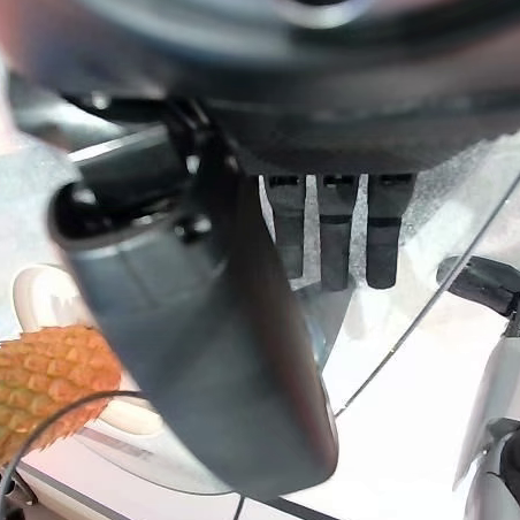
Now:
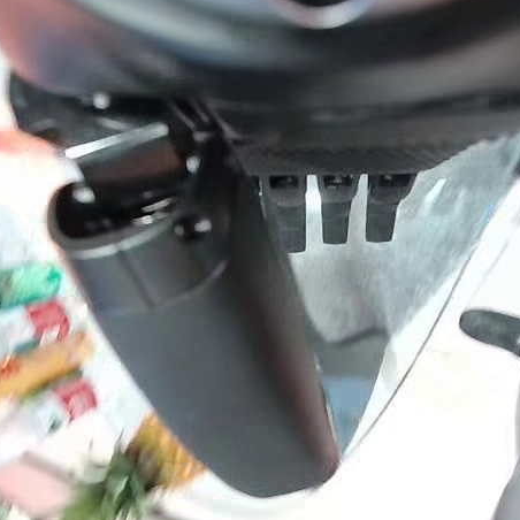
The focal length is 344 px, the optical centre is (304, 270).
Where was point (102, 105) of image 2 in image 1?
on the gripper
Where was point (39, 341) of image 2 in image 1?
out of view
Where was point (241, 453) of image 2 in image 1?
on the gripper
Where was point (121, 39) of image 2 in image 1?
on the gripper
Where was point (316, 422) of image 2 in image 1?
on the gripper
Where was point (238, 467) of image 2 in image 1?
on the gripper
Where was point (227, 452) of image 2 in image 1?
on the gripper
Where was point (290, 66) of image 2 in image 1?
on the gripper
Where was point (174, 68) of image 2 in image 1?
on the gripper
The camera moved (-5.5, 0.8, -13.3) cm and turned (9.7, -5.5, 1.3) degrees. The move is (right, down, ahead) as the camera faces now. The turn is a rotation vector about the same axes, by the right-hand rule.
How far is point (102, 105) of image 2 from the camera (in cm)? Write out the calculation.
In image 1: it moves with the camera, so can't triangulate
Depth ≈ 4.8 cm
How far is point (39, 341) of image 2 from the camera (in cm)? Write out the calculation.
In image 1: out of view, so can't triangulate
Depth ≈ 47.4 cm
